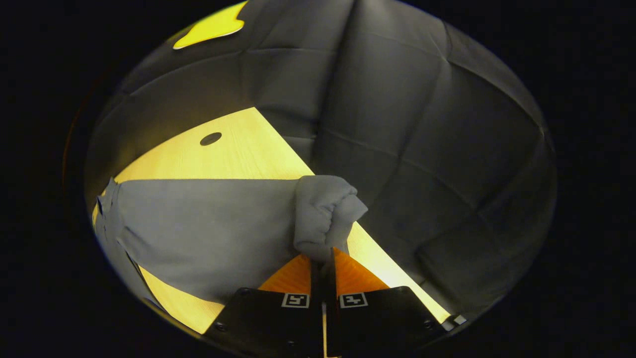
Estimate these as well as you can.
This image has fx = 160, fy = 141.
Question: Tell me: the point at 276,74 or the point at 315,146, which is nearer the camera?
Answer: the point at 276,74

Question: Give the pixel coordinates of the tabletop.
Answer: 233,153

